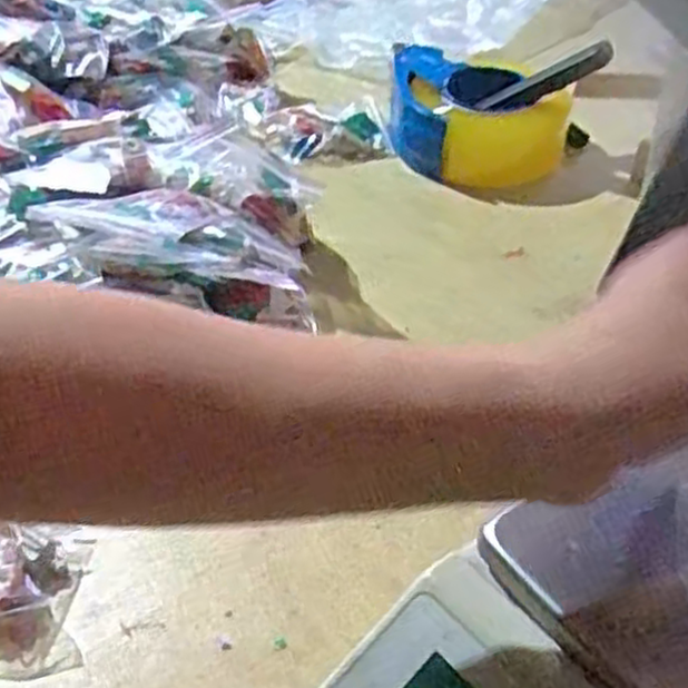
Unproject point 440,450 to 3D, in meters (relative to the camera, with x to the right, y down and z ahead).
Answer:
(0.032, 0.035, 0.273)

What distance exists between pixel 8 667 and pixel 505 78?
1.990ft

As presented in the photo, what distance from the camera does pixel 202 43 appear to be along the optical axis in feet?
2.695

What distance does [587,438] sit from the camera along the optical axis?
0.271 m

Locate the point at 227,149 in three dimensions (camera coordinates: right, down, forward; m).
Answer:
(-0.083, -0.138, 0.589)

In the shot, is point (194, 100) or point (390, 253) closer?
point (390, 253)

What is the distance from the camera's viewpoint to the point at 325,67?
2.843ft

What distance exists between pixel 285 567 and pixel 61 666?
4.61 inches

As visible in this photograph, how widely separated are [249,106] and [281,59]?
16.6 centimetres

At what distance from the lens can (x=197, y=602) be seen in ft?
1.310

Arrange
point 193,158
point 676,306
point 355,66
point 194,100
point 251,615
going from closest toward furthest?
1. point 676,306
2. point 251,615
3. point 193,158
4. point 194,100
5. point 355,66

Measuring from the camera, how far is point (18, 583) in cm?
38.6

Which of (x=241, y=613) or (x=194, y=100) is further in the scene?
(x=194, y=100)

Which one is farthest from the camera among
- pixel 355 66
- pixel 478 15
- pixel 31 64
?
pixel 478 15

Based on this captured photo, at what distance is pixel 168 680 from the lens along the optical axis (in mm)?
368

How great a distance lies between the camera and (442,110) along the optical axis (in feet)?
2.323

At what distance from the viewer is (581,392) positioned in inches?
10.26

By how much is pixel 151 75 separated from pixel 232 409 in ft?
1.938

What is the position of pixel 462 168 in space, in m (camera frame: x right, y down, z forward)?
(0.099, -0.147, 0.709)

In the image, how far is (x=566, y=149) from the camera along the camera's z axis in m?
0.739

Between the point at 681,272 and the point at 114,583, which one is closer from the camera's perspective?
the point at 681,272

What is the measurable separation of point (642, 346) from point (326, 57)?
27.17 inches

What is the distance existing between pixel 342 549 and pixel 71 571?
0.456 ft
